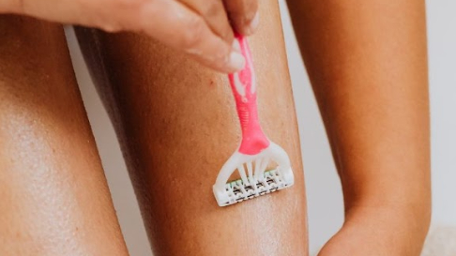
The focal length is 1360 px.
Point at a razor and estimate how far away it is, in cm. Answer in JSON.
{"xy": [254, 146], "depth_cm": 73.5}
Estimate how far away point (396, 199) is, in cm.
78.5
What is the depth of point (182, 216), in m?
0.742
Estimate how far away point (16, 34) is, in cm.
68.7
